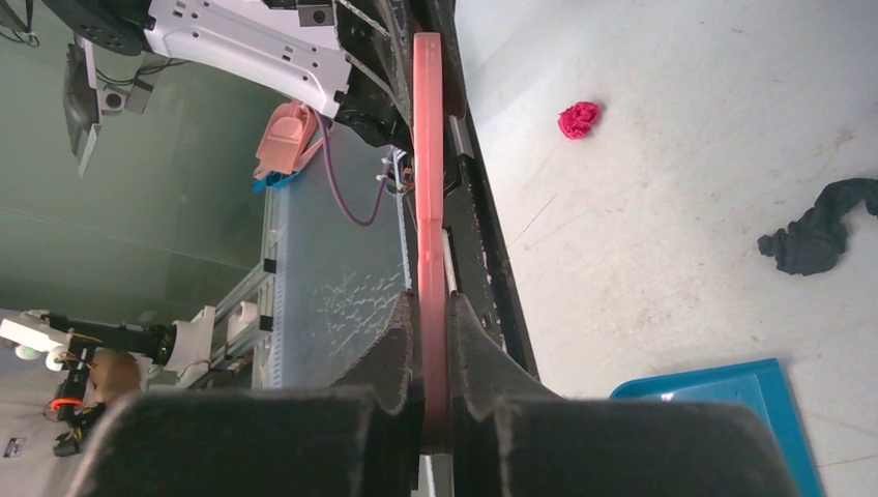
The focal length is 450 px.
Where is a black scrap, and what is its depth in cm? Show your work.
Position in the image: (806, 247)
Opposite edges: (811, 207), (845, 250)
Size in the image = sqrt((845 - 811)**2 + (250 - 207)**2) = 55 px
Real size ~ 3.1 cm
Depth = focal length * real size / size in the image = 450 * 3.1 / 55 = 25.4 cm
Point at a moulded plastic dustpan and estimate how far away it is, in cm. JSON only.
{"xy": [285, 154], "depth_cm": 90.1}
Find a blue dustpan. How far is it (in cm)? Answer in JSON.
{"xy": [748, 383], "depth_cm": 28.0}
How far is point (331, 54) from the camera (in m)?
0.486
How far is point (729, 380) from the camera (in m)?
0.287
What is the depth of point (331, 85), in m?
0.485
